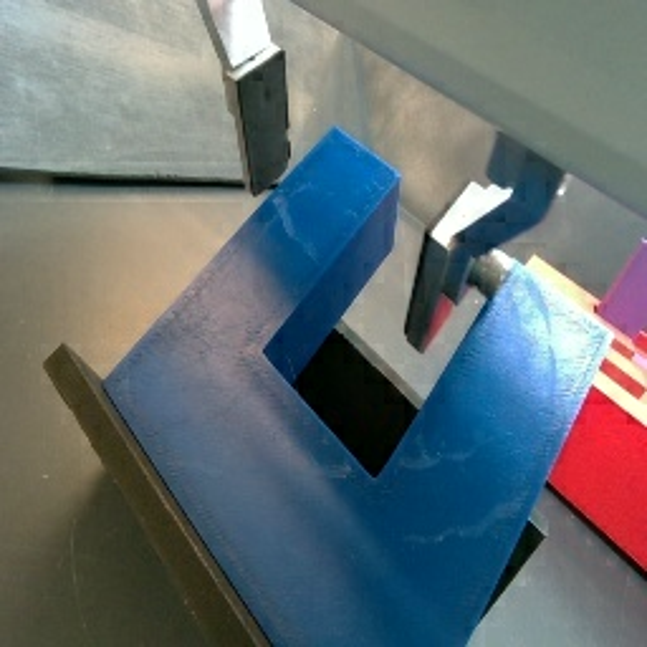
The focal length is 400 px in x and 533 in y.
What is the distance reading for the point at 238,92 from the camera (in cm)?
13.4

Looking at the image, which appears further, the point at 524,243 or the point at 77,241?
the point at 524,243

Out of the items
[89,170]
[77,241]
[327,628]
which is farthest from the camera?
[89,170]

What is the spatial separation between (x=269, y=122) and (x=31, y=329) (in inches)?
4.33

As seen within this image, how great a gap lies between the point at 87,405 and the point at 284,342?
0.05 meters

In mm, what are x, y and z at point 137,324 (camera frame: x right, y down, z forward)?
(-81, 1, 179)

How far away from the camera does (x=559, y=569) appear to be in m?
0.18

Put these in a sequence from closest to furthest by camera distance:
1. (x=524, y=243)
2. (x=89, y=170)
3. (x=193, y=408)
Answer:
1. (x=193, y=408)
2. (x=89, y=170)
3. (x=524, y=243)

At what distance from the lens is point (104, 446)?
9.0 centimetres

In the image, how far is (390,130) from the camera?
55.5cm

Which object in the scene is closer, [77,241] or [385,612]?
[385,612]

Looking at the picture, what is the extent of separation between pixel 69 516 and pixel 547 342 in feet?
0.46

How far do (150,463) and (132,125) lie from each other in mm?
227

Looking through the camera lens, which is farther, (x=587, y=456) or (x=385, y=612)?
(x=587, y=456)

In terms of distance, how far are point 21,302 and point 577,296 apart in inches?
16.28

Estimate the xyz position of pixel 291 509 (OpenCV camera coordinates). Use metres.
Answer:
(-0.006, 0.034, 0.095)

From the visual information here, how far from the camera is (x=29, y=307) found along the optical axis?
0.16 metres

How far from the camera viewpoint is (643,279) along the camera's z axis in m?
0.32

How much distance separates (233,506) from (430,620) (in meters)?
0.05

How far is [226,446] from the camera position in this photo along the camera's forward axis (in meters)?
0.10

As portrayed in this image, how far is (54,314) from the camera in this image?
6.40 inches

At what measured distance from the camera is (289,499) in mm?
96

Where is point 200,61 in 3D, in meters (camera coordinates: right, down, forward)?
(-0.096, -0.164, 0.327)
